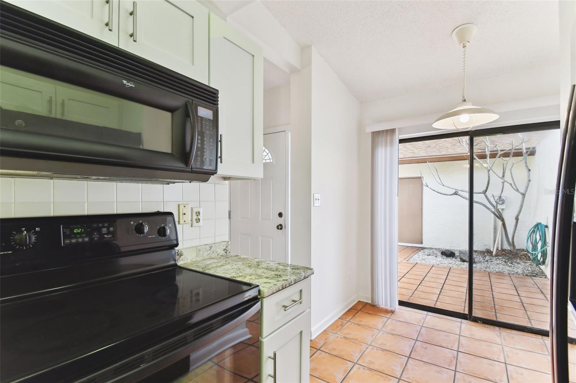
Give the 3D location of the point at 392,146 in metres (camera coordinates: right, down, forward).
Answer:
(1.28, -0.55, 3.13)

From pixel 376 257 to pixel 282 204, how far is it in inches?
54.1

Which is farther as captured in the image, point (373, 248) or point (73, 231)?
point (373, 248)

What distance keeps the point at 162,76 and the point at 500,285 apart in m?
3.63

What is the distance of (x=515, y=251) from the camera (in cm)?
270

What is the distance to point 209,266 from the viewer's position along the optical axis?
1348mm

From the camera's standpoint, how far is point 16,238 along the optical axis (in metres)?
0.86

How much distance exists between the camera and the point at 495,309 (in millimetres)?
2750

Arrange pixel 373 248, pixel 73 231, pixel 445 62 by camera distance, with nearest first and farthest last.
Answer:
pixel 73 231 → pixel 445 62 → pixel 373 248

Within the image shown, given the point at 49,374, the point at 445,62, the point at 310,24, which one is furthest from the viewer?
the point at 445,62

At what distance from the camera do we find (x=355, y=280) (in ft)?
11.1

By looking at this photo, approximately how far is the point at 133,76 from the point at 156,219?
64 cm

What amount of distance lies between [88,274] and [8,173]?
1.42ft

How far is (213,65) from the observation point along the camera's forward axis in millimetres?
1312

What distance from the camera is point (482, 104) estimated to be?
9.18ft

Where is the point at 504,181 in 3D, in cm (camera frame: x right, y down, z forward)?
(231, -11, 274)

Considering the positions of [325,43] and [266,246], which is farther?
[266,246]

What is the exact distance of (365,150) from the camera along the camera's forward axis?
3432mm

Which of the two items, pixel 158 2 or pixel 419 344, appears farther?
pixel 419 344

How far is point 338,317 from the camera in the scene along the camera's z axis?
111 inches

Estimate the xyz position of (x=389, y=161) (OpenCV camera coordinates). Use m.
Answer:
(1.24, -0.36, 3.14)

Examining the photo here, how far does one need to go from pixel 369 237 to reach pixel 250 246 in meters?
1.55

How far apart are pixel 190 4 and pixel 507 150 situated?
3.23m
